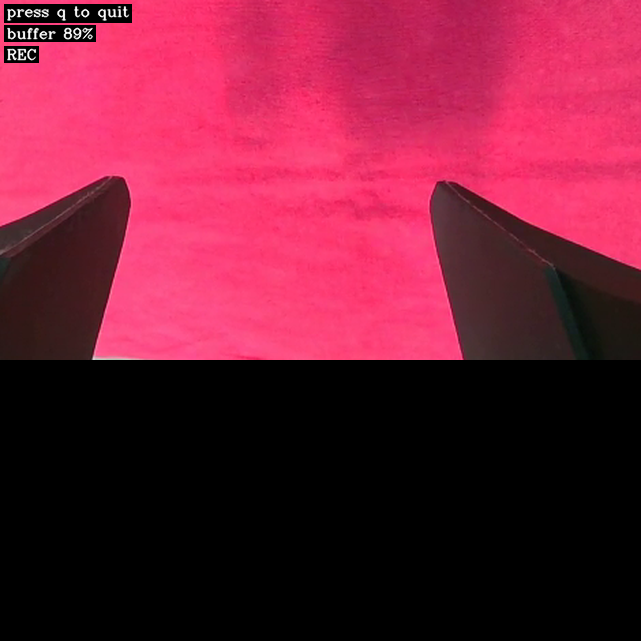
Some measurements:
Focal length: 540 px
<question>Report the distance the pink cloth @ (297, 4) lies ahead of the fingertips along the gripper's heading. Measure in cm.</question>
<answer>7.1</answer>
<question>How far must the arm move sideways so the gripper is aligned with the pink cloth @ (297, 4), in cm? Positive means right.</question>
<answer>0.7</answer>
